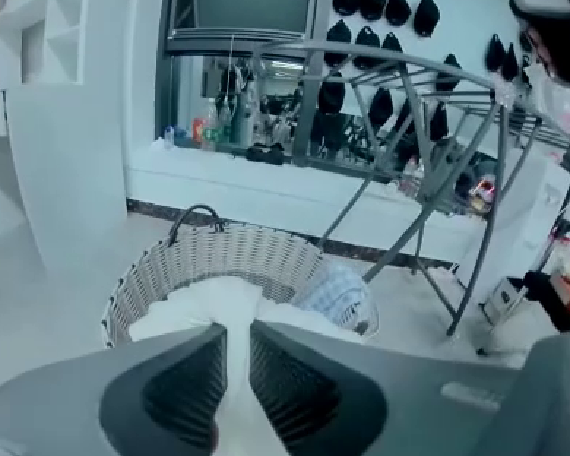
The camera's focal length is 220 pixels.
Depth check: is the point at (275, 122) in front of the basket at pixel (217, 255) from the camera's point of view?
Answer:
no
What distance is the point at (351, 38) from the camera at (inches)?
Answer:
It's roughly 41.2 in from the lens.
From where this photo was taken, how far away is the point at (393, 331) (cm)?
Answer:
Maybe 90.4 cm.
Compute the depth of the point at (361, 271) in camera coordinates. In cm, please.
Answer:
Close to 123.3 cm.
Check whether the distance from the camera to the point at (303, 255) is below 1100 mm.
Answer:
yes
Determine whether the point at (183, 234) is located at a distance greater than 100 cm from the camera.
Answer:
no
